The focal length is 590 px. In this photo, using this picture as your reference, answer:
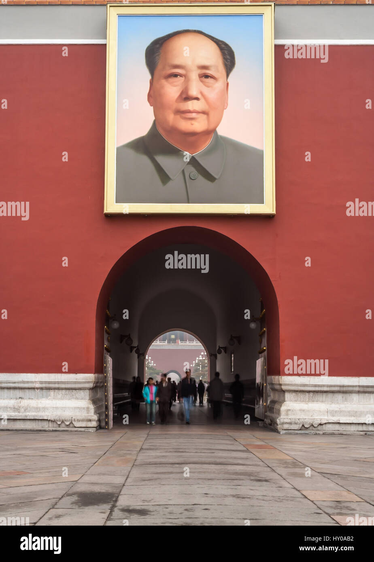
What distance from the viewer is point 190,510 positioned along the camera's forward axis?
13.6 ft

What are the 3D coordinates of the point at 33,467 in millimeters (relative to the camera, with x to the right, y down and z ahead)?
(-1586, 1933, 6090)

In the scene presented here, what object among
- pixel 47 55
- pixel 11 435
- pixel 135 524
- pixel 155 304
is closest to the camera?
pixel 135 524

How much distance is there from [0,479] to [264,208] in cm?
677

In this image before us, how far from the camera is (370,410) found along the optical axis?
10102 mm

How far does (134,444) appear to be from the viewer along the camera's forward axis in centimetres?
844

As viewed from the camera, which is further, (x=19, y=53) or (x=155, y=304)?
(x=155, y=304)

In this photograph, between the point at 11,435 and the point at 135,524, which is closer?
the point at 135,524

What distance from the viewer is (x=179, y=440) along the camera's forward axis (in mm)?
9109

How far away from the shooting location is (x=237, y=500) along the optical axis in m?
4.51

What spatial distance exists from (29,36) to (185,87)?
3.14 meters

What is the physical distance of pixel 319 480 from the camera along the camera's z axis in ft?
18.1

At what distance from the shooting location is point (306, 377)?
10227mm

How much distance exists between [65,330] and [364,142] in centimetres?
645

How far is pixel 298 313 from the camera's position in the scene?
10.5 metres

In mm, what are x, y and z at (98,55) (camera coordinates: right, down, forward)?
(-1668, -4249, 11125)

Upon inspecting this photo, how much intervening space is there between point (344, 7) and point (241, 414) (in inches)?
424

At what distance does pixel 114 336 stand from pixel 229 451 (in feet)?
33.4

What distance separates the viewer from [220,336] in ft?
73.7

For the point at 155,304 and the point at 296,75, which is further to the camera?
the point at 155,304

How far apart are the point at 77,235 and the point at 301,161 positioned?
4329mm

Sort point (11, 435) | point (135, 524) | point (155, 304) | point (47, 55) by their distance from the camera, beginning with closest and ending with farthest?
1. point (135, 524)
2. point (11, 435)
3. point (47, 55)
4. point (155, 304)

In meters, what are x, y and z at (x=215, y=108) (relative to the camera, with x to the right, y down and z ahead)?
(0.53, -3.17, 10.82)
